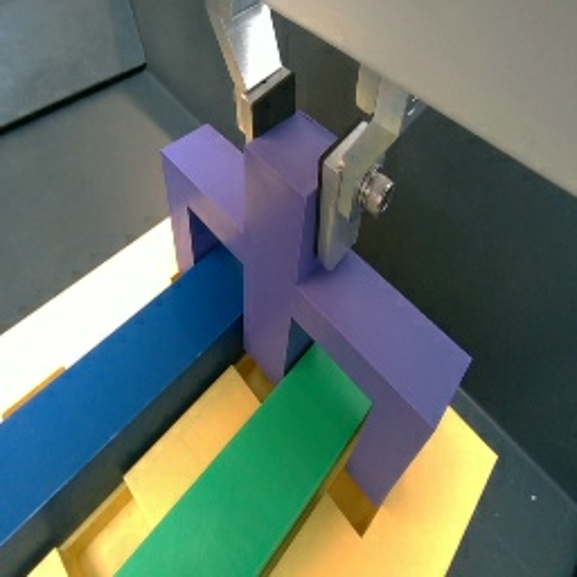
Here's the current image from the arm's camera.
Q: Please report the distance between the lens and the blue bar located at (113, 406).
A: Around 15.6 centimetres.
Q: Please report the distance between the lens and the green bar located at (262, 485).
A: Around 14.8 centimetres.
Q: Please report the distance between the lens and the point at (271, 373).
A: Around 18.7 centimetres.
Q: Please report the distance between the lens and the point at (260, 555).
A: Around 13.6 centimetres.
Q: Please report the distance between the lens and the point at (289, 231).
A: Around 12.7 centimetres.
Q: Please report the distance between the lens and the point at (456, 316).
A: Around 25.9 centimetres.
